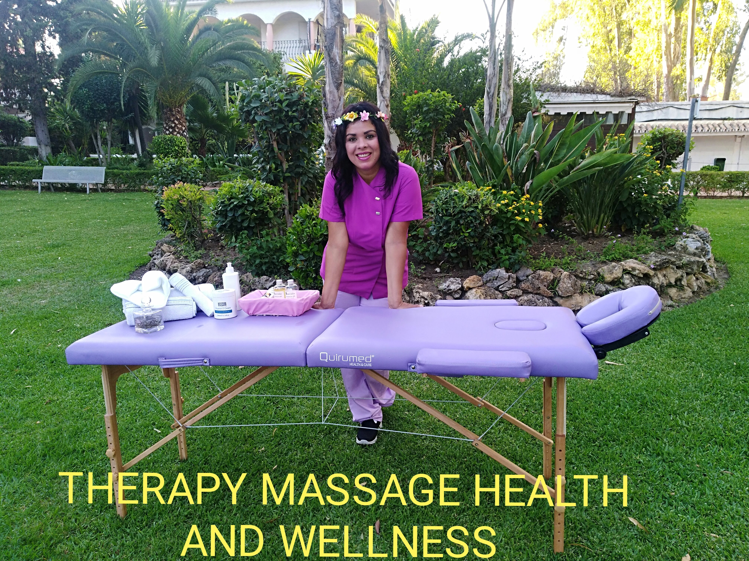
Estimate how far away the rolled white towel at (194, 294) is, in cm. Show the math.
Opposite edges: (172, 275), (214, 310)
Real size ≈ 23.4 cm
Size in pixels = sqrt((214 - 172)^2 + (310 - 275)^2) = 55 px
Focal length ≈ 560 px
Distance from the camera = focal length * real size / size in pixels = 560 * 23.4 / 55 = 238.3 cm
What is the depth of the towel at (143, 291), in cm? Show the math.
Opposite edges: (111, 287), (168, 295)
Real size ≈ 24.8 cm
Size in pixels = sqrt((168 - 111)^2 + (295 - 287)^2) = 58 px
Distance from the camera = focal length * real size / size in pixels = 560 * 24.8 / 58 = 239.4 cm
